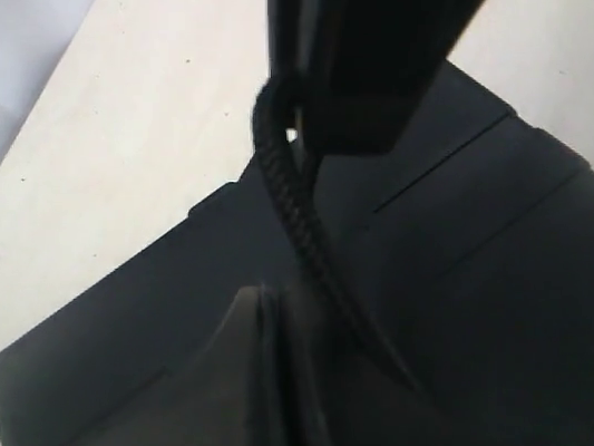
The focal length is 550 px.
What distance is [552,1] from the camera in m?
0.332

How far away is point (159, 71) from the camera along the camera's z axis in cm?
41.3

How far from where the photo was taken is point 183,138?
374 millimetres

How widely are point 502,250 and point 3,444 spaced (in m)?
0.216

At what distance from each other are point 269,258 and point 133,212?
0.508 feet

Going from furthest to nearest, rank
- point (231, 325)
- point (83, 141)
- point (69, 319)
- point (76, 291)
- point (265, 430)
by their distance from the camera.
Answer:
point (83, 141) > point (76, 291) > point (69, 319) > point (231, 325) > point (265, 430)

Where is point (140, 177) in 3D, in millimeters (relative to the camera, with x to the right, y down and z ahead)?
(-106, -31, 369)

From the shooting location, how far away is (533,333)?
19.6 cm

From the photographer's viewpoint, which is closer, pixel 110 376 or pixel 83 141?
pixel 110 376

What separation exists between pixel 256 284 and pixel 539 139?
0.419 feet

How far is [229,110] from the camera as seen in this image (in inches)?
14.71

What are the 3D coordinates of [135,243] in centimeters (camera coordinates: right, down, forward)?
(-10.2, 1.3, 34.4)

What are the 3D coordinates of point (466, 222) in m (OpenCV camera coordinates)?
(0.066, 0.000, 0.218)

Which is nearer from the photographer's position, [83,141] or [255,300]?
[255,300]

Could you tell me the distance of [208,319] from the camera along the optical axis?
233mm

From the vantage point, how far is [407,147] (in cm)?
24.1

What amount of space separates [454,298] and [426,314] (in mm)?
12

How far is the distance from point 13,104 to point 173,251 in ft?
0.879

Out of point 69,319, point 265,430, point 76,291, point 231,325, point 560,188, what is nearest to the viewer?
point 265,430

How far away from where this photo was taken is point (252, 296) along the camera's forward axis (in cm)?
10.9

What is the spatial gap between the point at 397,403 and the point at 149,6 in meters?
0.459

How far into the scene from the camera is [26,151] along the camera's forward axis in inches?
16.42
